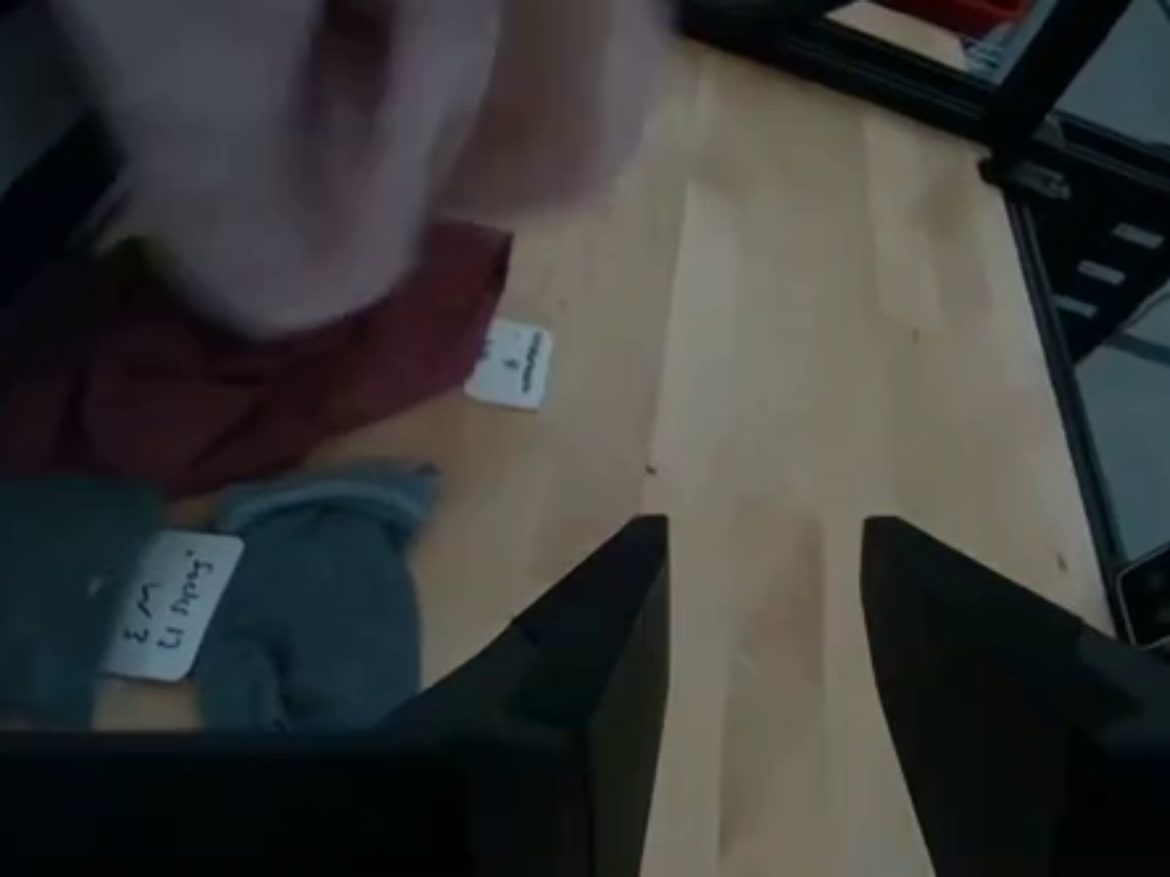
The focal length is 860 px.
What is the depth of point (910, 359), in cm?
49.8
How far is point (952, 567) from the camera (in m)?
0.089
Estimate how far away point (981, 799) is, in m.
0.073
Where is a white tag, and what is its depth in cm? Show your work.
Pixel: (185, 570)
Endpoints: (137, 676), (201, 532)
Apparent size = √((201 − 137)² + (676 − 532)²) = 158 px
Actual size ≈ 4.9 cm
Distance from the camera = focal length × actual size / apparent size = 860 × 4.9 / 158 = 26.7 cm
